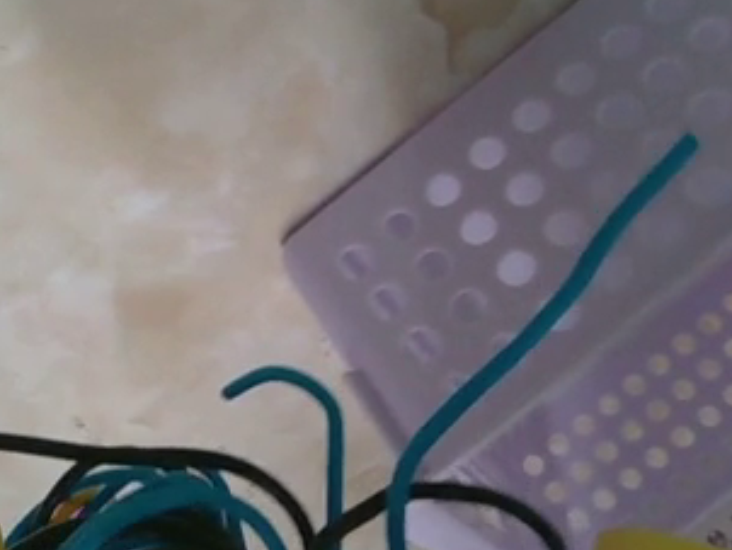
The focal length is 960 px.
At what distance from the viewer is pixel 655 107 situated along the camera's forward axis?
0.758 feet

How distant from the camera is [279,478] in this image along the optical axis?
0.365 m

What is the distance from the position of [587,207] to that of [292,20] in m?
0.081

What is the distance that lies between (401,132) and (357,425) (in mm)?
149

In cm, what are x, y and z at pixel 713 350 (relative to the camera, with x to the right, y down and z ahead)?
(15.5, 3.3, 44.3)

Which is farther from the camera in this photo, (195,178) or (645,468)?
(645,468)

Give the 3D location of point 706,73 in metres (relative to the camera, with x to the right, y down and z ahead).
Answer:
(0.080, -0.048, 0.230)

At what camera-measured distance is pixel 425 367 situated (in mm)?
227

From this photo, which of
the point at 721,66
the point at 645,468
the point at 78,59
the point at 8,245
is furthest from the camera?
the point at 645,468

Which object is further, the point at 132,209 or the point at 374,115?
the point at 374,115

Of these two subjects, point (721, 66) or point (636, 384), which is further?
point (636, 384)

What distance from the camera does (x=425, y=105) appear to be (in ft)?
0.836

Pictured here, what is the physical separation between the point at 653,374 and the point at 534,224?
24.5 centimetres

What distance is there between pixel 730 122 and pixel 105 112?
5.50 inches

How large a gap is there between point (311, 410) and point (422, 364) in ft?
0.401

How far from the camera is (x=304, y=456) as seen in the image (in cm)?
36.5

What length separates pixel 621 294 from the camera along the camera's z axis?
0.213m

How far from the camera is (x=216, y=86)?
0.681 feet

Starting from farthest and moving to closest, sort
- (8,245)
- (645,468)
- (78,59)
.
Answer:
(645,468) → (8,245) → (78,59)

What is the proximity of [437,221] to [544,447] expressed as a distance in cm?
24.3

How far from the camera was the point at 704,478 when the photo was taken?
426 millimetres

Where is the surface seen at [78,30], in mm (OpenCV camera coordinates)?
(-55, -47, 178)

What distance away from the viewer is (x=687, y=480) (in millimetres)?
428
